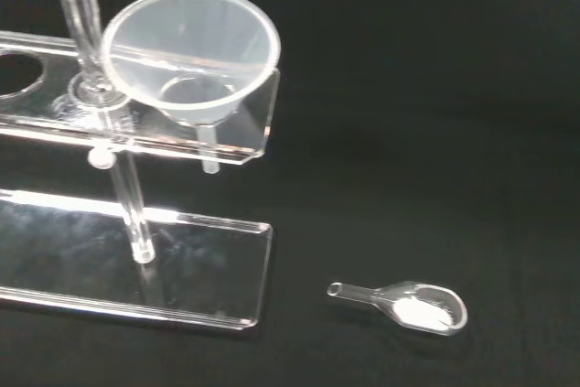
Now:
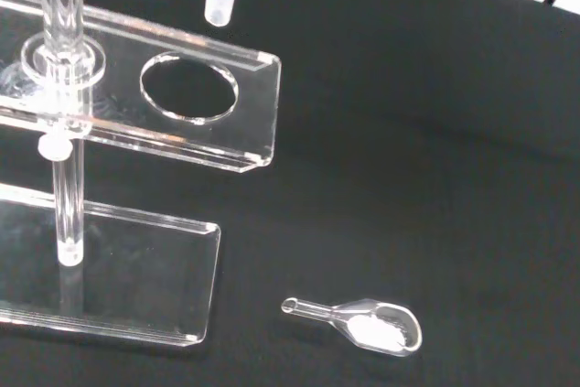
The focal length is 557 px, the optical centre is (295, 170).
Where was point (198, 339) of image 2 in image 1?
[251, 323]
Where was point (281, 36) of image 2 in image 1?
[330, 48]
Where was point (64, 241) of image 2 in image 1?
[136, 242]
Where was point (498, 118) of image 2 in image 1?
[558, 100]
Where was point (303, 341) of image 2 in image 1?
[349, 323]
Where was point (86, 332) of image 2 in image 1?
[158, 318]
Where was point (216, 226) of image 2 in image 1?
[268, 225]
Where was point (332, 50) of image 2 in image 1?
[381, 55]
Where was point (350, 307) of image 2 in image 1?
[393, 290]
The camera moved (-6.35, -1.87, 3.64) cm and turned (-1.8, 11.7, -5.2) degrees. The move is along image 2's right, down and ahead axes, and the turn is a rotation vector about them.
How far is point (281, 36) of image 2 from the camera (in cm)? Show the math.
Same point in image 1: (330, 48)
Lens distortion: small
Corrected for the turn = (330, 48) rotated by (1.8, -11.7, 5.2) degrees = (228, 27)
Parallax in x = 228 - 281 = -53 px
Pixels from centre = 228 - 295 = -67 px
Depth = (focal length * move right - pixels from centre * move ahead) / parallax = (557 * (-6.35) - (-67) * 3.64) / (-53) = (-3536.95 - (-243.88)) / (-53) = -3293.07 / (-53) = 62.1 cm
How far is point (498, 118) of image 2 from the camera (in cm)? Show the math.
Same point in image 1: (558, 100)
Lens distortion: small
Corrected for the turn = (558, 100) rotated by (1.8, -11.7, 5.2) degrees = (436, 105)
Parallax in x = 436 - 498 = -62 px
Pixels from centre = 436 - 295 = 141 px
Depth = (focal length * move right - pixels from centre * move ahead) / parallax = (557 * (-6.35) - 141 * 3.64) / (-62) = (-3536.95 - 513.24) / (-62) = -4050.19 / (-62) = 65.3 cm
